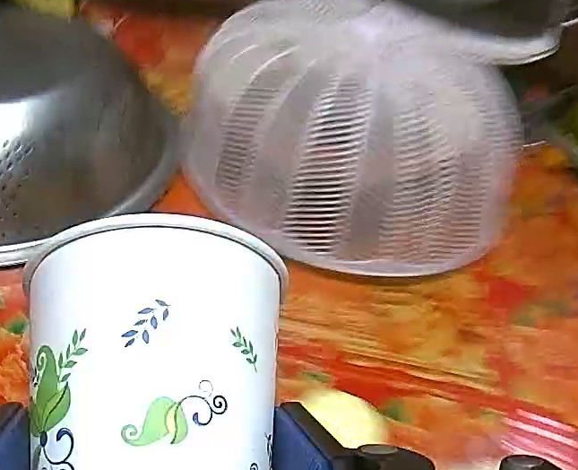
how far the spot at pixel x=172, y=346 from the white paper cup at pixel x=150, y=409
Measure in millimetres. ~13 mm.
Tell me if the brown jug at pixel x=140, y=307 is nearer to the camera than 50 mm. I can't see the brown jug here.
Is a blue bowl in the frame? No.
